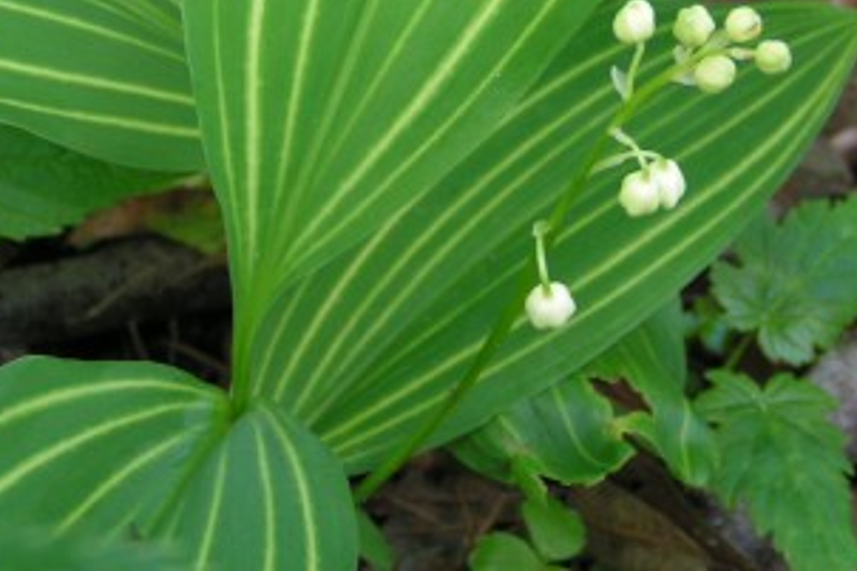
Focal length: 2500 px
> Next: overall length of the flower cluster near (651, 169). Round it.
3 inches
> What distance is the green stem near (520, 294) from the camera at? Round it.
19 inches
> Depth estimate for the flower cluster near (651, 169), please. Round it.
19 inches
